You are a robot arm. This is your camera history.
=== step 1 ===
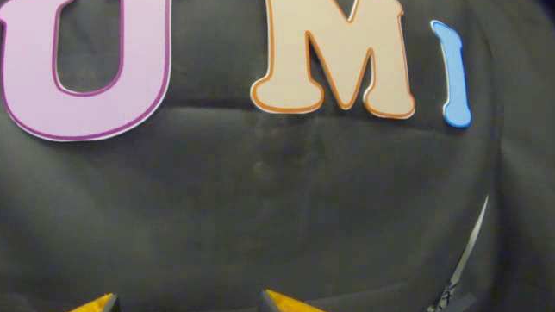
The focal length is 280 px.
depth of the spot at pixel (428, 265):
18.7 inches.
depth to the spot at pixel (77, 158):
9.9 inches.
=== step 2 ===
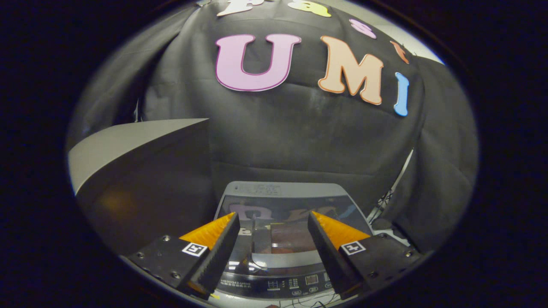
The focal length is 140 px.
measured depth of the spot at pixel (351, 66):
11.9 inches.
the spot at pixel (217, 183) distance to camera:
17.6 inches.
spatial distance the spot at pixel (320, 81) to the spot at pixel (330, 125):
6.3 inches.
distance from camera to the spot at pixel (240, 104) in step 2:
14.1 inches.
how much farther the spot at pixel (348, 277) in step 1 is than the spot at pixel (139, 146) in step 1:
4.6 inches.
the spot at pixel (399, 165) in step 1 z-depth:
16.0 inches.
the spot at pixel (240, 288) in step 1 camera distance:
12.9 inches.
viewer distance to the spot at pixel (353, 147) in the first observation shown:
14.5 inches.
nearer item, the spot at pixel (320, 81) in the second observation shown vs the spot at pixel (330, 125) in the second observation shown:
The spot at pixel (320, 81) in the second observation shown.
